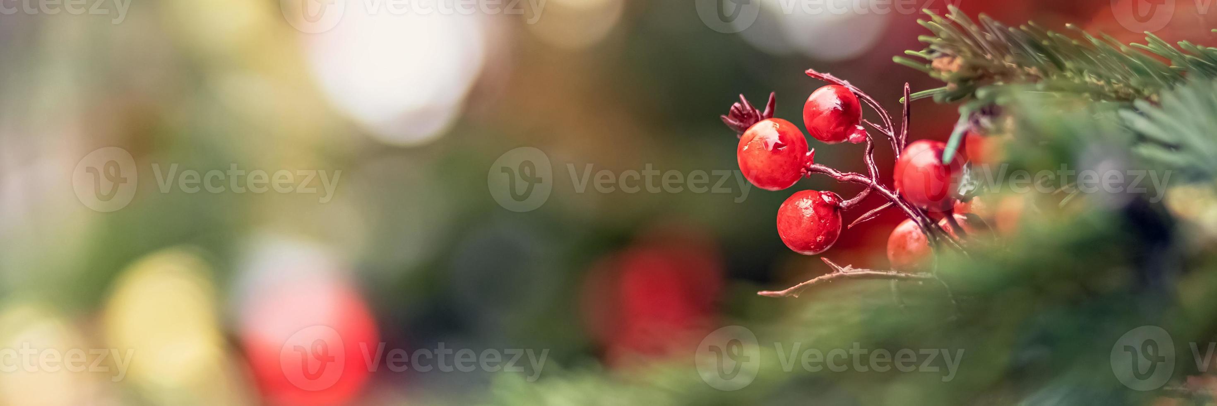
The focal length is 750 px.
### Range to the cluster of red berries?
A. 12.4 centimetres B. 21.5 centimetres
A. 12.4 centimetres

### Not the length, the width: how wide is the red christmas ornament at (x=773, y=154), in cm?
1.2 centimetres

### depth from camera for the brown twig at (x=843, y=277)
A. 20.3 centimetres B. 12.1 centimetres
B. 12.1 centimetres

